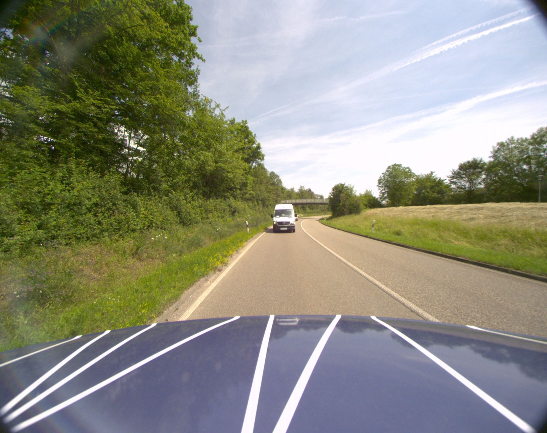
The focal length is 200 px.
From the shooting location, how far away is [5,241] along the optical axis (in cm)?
390

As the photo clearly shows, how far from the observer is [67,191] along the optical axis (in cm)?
547

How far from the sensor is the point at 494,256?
6300 millimetres

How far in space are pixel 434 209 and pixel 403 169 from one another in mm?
29519

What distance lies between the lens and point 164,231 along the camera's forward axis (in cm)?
956

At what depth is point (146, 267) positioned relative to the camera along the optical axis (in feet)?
20.6

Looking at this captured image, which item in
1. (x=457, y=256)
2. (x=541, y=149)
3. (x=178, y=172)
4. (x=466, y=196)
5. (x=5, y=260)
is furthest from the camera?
(x=466, y=196)

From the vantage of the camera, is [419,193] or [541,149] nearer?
[541,149]

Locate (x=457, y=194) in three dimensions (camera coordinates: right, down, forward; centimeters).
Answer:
(3890, -458, 4189)

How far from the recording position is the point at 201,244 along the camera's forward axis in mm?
9104

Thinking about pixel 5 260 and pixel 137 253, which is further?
pixel 137 253

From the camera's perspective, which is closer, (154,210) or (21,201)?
(21,201)

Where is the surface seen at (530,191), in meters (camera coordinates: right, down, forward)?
(37.39, -3.63, 28.76)

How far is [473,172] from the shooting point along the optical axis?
38.1m

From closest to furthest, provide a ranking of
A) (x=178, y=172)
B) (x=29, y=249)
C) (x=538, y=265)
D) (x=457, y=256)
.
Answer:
(x=29, y=249) → (x=538, y=265) → (x=457, y=256) → (x=178, y=172)

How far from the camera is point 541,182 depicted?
85.9ft

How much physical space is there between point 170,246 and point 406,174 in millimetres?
49207

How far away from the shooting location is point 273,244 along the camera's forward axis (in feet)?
37.7

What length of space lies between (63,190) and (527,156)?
5264 cm

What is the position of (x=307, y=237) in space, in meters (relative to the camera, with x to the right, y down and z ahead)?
(2.42, 1.51, 14.16)

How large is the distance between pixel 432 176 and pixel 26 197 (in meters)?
69.5

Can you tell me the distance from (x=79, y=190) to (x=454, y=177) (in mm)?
57562

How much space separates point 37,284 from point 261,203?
36.3 meters
